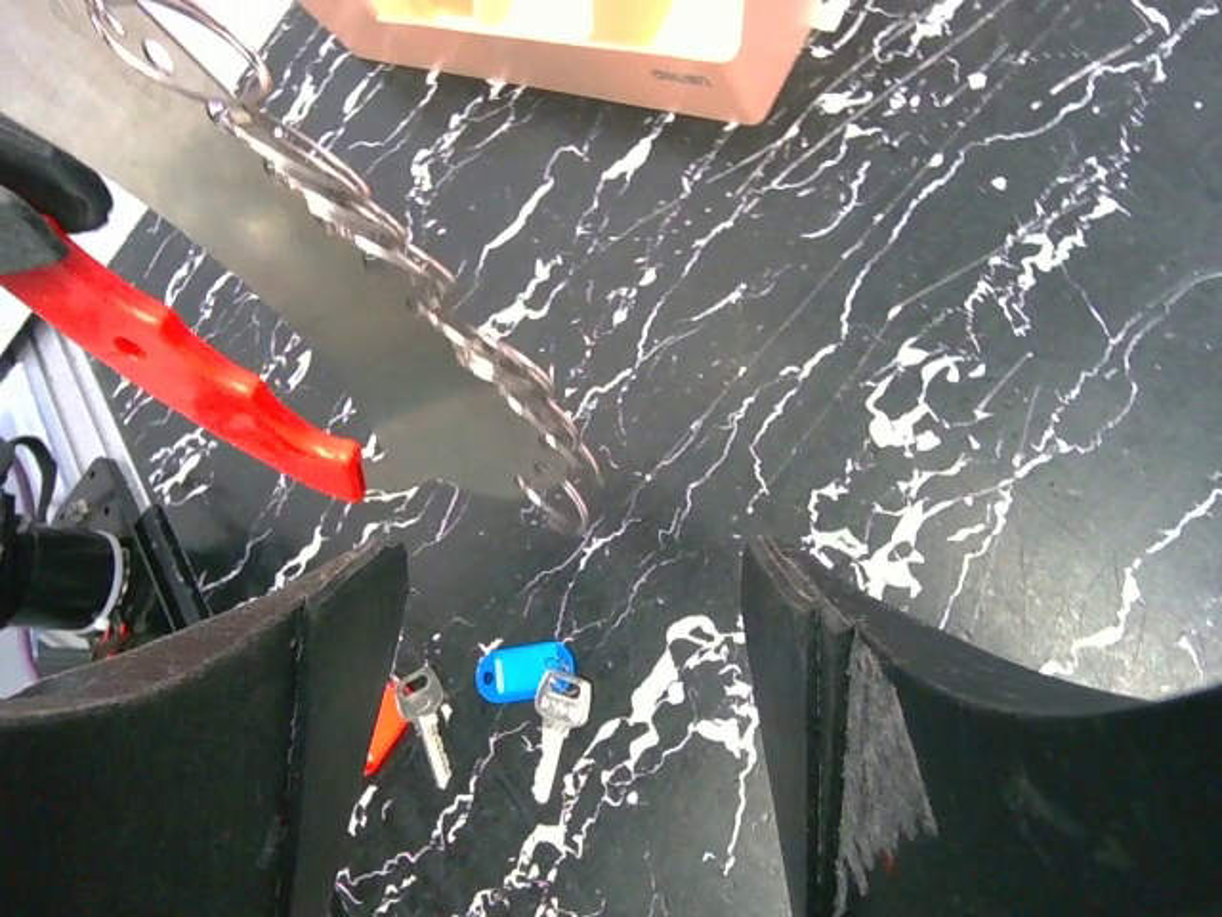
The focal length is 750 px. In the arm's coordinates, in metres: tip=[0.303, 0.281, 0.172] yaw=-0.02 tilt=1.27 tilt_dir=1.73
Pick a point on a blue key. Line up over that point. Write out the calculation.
Blue key: pixel (510, 669)
Going straight down, the gripper lands at: (785, 634)
Error right in the image ≈ -0.120 m
Error up in the image ≈ -0.007 m
Image right, in the arm's axes = (cos(yaw), sin(yaw)) = (cos(-0.02), sin(-0.02)) = (1.000, -0.020)
Image up, in the arm's axes = (-sin(yaw), cos(yaw)) = (0.020, 1.000)
Move = error right * image right + error up * image up = -0.120 * (1.000, -0.020) + (-0.007) * (0.020, 1.000) = (-0.120, -0.005) m
Goal = tip + move = (0.303, 0.281) + (-0.120, -0.005) = (0.183, 0.276) m
Distance to move = sqrt((-0.120)^2 + (-0.005)^2) = 0.120 m
Lined up before moving (within 0.02 m)? 0.120 >= 0.02, so no
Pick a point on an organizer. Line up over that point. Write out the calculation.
Organizer: pixel (707, 58)
Going straight down, the gripper lands at: (785, 634)
Error right in the image ≈ 0.001 m
Error up in the image ≈ 0.229 m
Image right, in the arm's axes = (cos(yaw), sin(yaw)) = (cos(-0.02), sin(-0.02)) = (1.000, -0.020)
Image up, in the arm's axes = (-sin(yaw), cos(yaw)) = (0.020, 1.000)
Move = error right * image right + error up * image up = 0.001 * (1.000, -0.020) + 0.229 * (0.020, 1.000) = (0.006, 0.229) m
Goal = tip + move = (0.303, 0.281) + (0.006, 0.229) = (0.309, 0.510) m
Distance to move = sqrt(0.006^2 + 0.229^2) = 0.229 m
Lined up before moving (within 0.02 m)? 0.229 >= 0.02, so no
